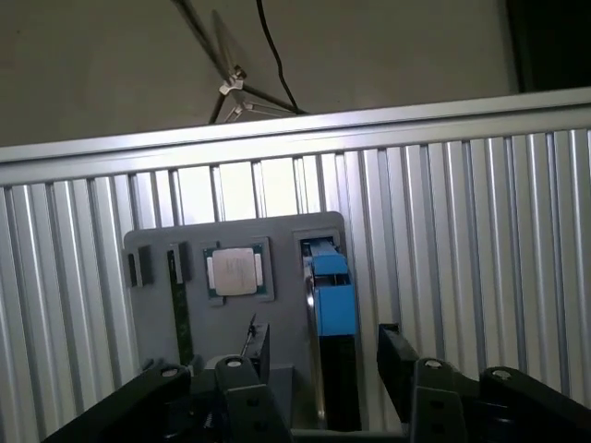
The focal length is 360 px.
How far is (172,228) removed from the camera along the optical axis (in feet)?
1.101

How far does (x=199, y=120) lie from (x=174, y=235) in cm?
87.1

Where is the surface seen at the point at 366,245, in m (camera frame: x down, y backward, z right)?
(0.020, -0.344, 0.065)

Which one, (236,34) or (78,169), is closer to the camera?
(78,169)

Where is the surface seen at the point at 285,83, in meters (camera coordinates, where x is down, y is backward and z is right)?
(-0.430, -1.108, -0.035)

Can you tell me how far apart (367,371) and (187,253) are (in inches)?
8.10

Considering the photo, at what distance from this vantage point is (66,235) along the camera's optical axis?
13.50 inches

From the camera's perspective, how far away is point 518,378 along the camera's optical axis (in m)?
0.093

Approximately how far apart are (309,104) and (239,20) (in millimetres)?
337

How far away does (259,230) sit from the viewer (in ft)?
1.098

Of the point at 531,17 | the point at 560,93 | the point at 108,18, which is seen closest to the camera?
the point at 560,93

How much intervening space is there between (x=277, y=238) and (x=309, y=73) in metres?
0.909

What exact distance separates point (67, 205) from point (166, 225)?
0.318 ft

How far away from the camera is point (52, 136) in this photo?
1130mm

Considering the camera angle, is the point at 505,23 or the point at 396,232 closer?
the point at 396,232

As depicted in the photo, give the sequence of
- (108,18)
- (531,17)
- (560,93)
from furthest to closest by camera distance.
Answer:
(108,18), (531,17), (560,93)

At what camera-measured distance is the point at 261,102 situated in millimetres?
919

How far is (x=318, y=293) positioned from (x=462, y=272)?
217mm

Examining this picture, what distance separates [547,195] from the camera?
34.1 cm

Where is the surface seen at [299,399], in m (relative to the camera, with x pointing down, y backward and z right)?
(0.167, -0.342, 0.002)

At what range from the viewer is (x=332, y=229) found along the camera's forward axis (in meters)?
0.307

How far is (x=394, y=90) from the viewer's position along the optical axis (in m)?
1.106

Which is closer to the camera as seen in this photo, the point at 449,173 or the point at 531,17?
the point at 449,173
